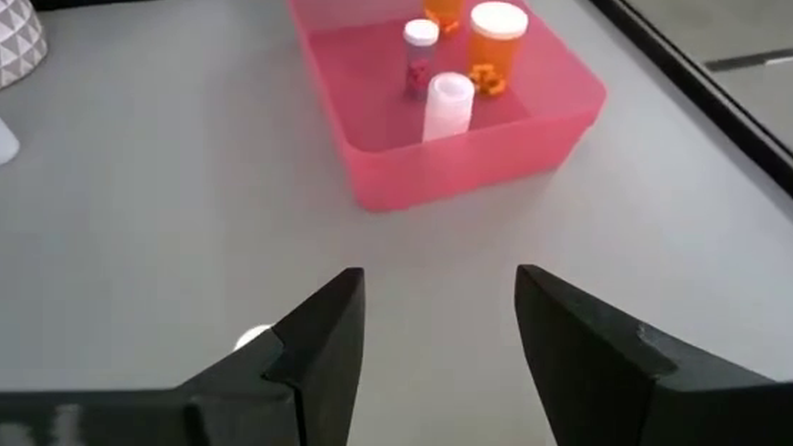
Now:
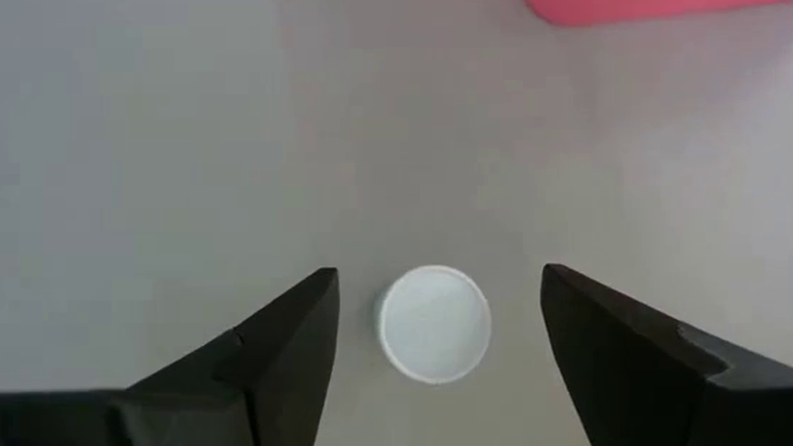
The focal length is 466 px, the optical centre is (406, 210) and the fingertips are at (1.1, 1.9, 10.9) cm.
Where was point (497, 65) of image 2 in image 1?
[347, 239]
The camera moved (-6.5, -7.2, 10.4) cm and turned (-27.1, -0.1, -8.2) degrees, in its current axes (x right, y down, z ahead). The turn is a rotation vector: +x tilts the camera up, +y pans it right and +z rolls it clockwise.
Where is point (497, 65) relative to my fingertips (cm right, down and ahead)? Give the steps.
Match in image 1: (347, 239)
Lens distortion: small
Without the rotation = (347, 239) rotated by (27.1, 0.1, 8.2) degrees = (356, -2)
Shift in x = 356 - 497 = -141 px
Pixels from centre = 356 - 406 = -50 px
Depth = (focal length · move right - pixels from centre · move ahead) / shift = (466 · (-6.5) - (-50) · 10.4) / (-141) = (-3029 - (-520)) / (-141) = -2509 / (-141) = 17.8 cm
Right of the camera = (x - centre x) · depth / focal length = (497 - 406) · 17.8 / 466 = 3.5 cm
Down from the camera = (y - centre y) · depth / focal length = (65 - 210) · 17.8 / 466 = -5.5 cm
Offset = (right, down, depth) - fingertips = (3.5, -5.5, 17.8) - (1.1, 1.9, 10.9) = (2.4, -7.4, 6.9) cm
Between the fingers? no
